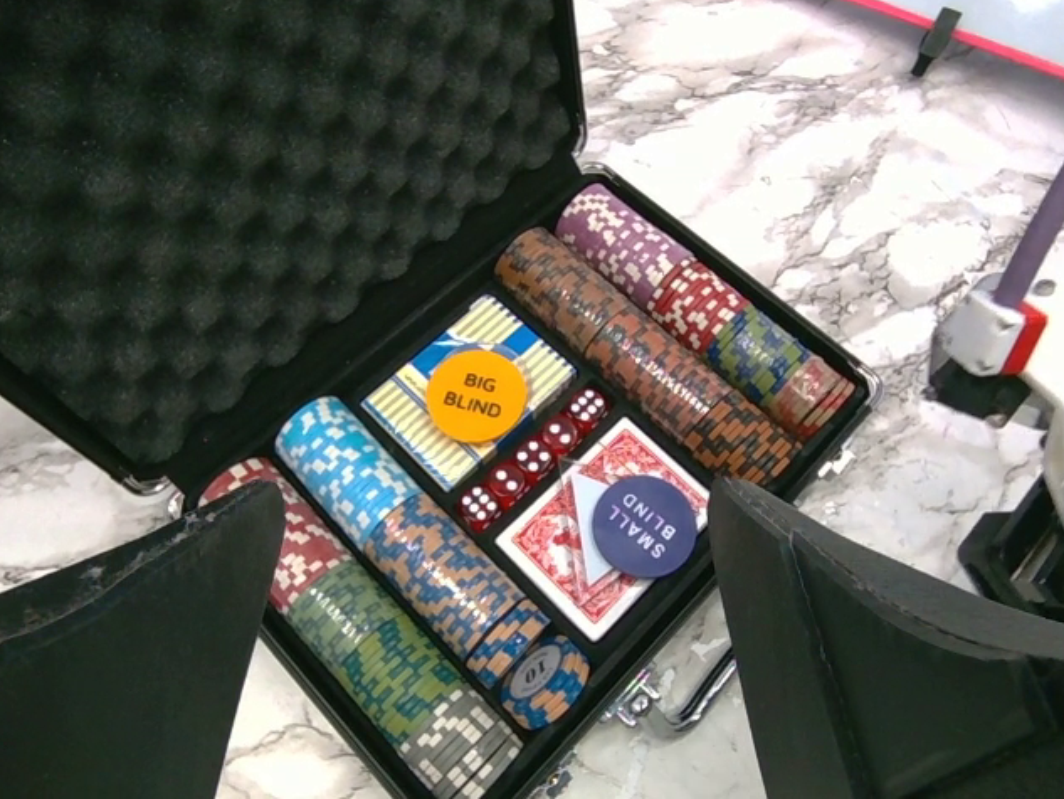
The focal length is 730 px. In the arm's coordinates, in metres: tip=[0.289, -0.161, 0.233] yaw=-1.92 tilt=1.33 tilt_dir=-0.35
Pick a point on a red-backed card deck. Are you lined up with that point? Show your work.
Red-backed card deck: pixel (594, 592)
Going straight down, the gripper lands at: (512, 629)
Gap right in the picture ~ 0.037 m
Gap up in the picture ~ 0.019 m
Picture right, in the arm's axes = (cos(yaw), sin(yaw)) = (cos(-1.92), sin(-1.92)) = (-0.342, -0.940)
Picture up, in the arm's axes = (-sin(yaw), cos(yaw)) = (0.940, -0.342)
Move = gap right * picture right + gap up * picture up = 0.037 * (-0.342, -0.940) + 0.019 * (0.940, -0.342) = (0.005, -0.041) m
Target = tip + move = (0.289, -0.161) + (0.005, -0.041) = (0.294, -0.202) m
Distance to move = sqrt(0.005**2 + (-0.041)**2) = 0.041 m
Lined up (within 0.02 m)? 0.041 >= 0.02, so no
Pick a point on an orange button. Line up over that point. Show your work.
Orange button: pixel (476, 394)
Going straight down, the gripper lands at: (512, 629)
Gap right in the picture ~ -0.017 m
Gap up in the picture ~ 0.112 m
Picture right, in the arm's axes = (cos(yaw), sin(yaw)) = (cos(-1.92), sin(-1.92)) = (-0.342, -0.940)
Picture up, in the arm's axes = (-sin(yaw), cos(yaw)) = (0.940, -0.342)
Move = gap right * picture right + gap up * picture up = -0.017 * (-0.342, -0.940) + 0.112 * (0.940, -0.342) = (0.111, -0.022) m
Target = tip + move = (0.289, -0.161) + (0.111, -0.022) = (0.400, -0.183) m
Distance to move = sqrt(0.111**2 + (-0.022)**2) = 0.113 m
Lined up already (within 0.02 m)? 0.113 >= 0.02, so no
